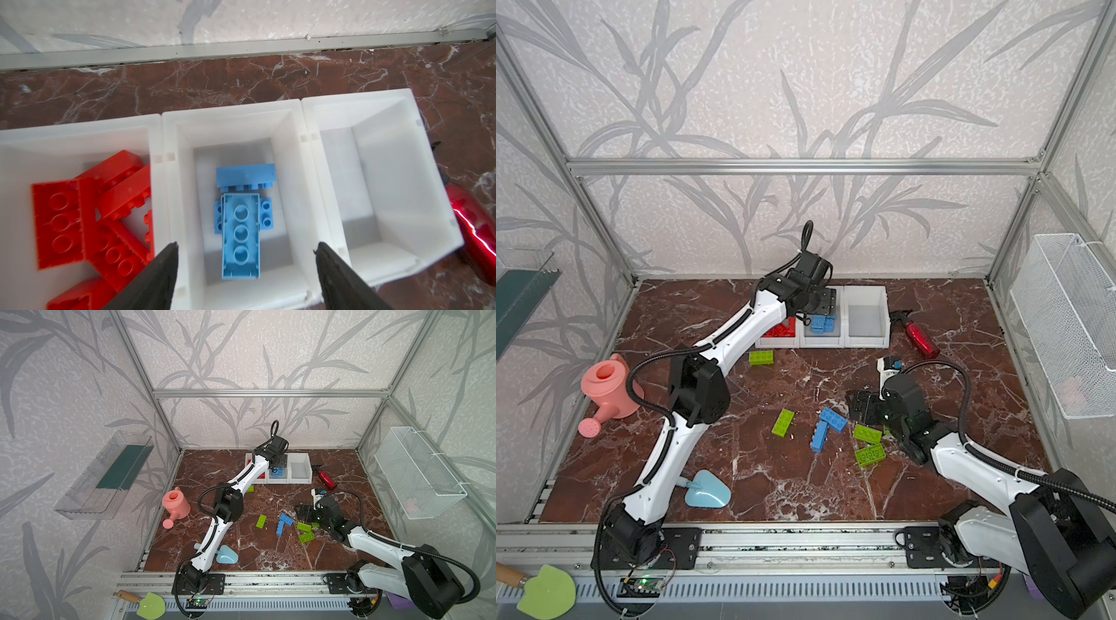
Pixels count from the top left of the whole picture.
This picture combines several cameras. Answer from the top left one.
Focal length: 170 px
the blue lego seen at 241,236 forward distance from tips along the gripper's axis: 0.047 meters
